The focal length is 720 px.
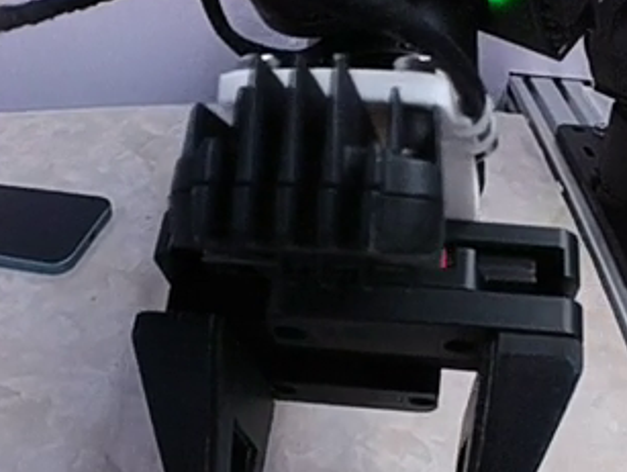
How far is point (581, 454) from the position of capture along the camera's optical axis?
0.954ft

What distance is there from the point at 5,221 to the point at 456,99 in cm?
37.3

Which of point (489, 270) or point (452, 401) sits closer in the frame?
point (489, 270)

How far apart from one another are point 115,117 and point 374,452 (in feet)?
1.225

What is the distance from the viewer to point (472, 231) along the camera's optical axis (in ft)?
0.522

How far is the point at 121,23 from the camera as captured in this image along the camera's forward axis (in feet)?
2.010

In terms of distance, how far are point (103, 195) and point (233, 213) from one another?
1.291 feet

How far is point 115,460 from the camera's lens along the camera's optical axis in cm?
28.6

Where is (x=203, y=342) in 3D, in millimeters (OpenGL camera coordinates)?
(-25, -23, -158)

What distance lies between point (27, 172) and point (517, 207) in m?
0.338

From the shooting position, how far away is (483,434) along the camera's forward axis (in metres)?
0.140

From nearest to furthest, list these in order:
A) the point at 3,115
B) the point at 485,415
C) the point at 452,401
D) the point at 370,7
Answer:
the point at 370,7 → the point at 485,415 → the point at 452,401 → the point at 3,115

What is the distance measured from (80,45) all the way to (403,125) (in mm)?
586

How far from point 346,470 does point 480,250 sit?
0.157 metres

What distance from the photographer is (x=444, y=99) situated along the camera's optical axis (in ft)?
0.378

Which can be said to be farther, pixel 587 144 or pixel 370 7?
pixel 587 144

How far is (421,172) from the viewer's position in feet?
0.283

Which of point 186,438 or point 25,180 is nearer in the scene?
point 186,438

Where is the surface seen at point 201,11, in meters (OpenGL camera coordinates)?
(-0.096, 0.197, -0.607)

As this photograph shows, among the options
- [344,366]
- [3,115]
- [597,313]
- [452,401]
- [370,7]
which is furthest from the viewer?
[3,115]

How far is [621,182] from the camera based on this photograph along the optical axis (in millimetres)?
428

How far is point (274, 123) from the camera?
9.3 cm

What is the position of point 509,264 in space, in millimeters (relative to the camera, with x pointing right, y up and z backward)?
(45, -6, -160)
